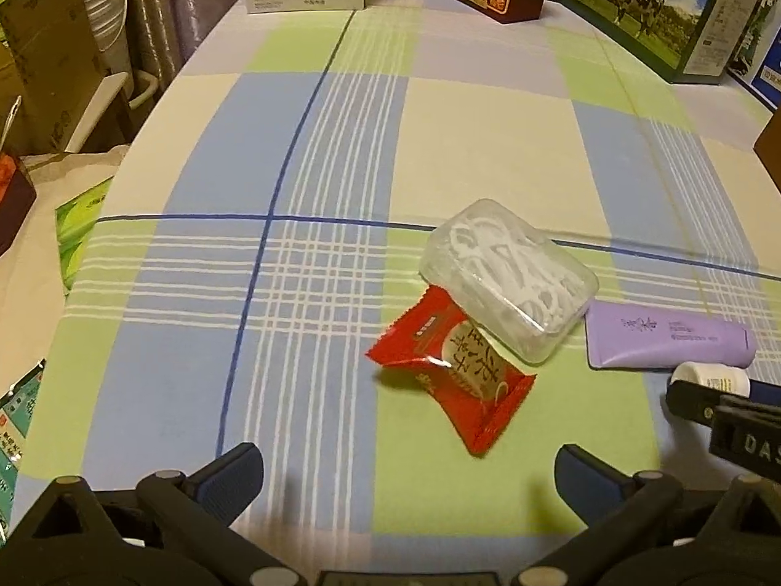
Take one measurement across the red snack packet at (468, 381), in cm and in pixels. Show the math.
Real span ≈ 6.9 cm
Endpoints: (400, 317), (510, 420)
Span in the image = √((510 - 400)² + (420 - 317)²) = 151 px
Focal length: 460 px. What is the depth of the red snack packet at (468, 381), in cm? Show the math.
Distance = focal length · real span / span in the image = 460 · 6.9 / 151 = 21.0 cm
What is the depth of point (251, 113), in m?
0.305
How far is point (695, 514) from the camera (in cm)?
7.8
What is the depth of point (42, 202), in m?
0.599
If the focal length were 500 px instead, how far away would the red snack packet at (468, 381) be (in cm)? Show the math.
Distance = focal length · real span / span in the image = 500 · 6.9 / 151 = 22.8 cm
